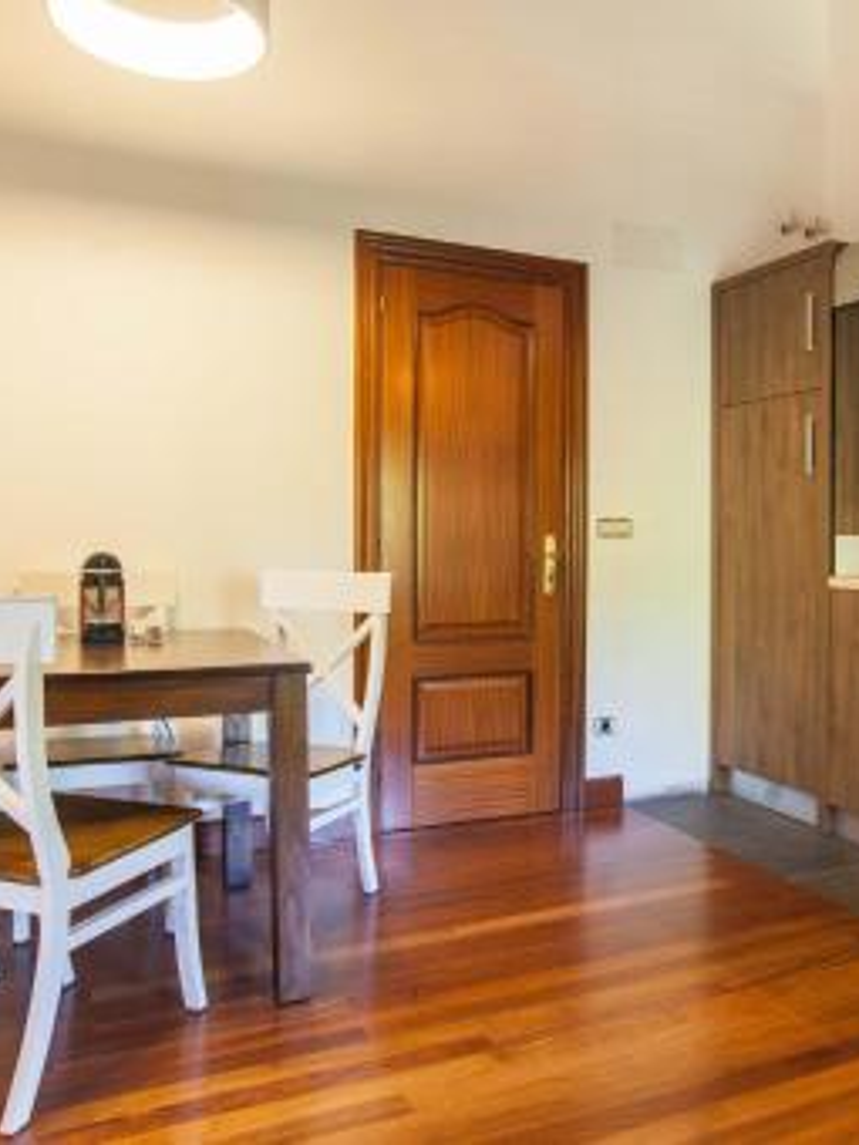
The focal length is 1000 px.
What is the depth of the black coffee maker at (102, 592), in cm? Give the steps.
Endpoints: (101, 550), (101, 645)
Real span ≈ 26.3 cm
Apparent span = 645 − 550 = 95 px
Distance from the camera = focal length × real span / apparent span = 1000 × 26.3 / 95 = 276.8 cm
